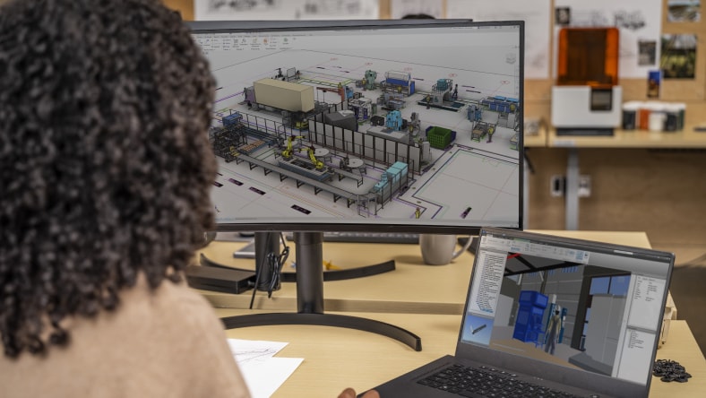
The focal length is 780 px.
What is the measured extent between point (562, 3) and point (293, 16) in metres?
1.31

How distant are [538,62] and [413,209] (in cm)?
258

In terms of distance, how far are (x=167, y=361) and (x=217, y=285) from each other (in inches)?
39.6

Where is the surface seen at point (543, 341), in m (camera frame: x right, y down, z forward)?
(0.29, 0.22, 1.18)

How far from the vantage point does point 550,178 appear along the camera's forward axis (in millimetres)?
3838

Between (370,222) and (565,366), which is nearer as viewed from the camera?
(565,366)

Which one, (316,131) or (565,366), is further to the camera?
(316,131)

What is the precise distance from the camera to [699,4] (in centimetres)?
362

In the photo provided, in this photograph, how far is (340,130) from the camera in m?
1.42

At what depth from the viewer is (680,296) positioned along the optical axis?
261cm

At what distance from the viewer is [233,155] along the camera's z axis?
147 centimetres

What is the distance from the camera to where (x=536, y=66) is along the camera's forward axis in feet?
12.4

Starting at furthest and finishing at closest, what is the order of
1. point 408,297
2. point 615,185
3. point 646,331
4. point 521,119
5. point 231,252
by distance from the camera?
1. point 615,185
2. point 231,252
3. point 408,297
4. point 521,119
5. point 646,331

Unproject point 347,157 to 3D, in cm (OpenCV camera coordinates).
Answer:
(-1, -8, 142)

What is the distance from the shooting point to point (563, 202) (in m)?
3.87

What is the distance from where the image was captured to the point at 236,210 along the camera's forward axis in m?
1.47

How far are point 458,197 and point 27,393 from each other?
2.82 ft

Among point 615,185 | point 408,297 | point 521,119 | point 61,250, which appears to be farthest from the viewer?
point 615,185

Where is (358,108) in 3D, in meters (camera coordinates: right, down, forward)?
(0.01, -0.17, 1.41)

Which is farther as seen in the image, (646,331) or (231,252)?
(231,252)

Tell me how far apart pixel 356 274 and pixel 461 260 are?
11.4 inches

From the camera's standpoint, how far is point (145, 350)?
0.69 meters

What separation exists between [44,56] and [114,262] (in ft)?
0.60
